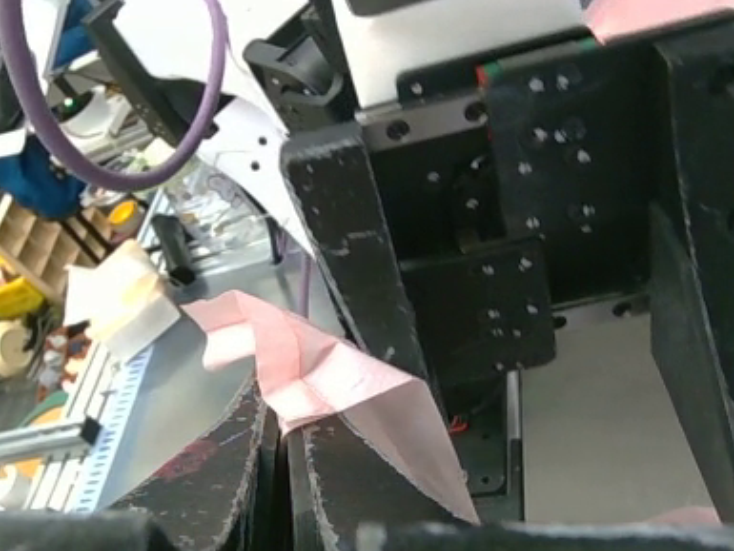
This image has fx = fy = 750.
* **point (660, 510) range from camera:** 53.3 cm
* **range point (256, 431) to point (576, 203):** 12.5 cm
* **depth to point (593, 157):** 19.0 cm
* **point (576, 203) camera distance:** 19.8 cm
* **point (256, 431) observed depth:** 10.3 cm
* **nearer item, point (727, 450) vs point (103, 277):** point (727, 450)
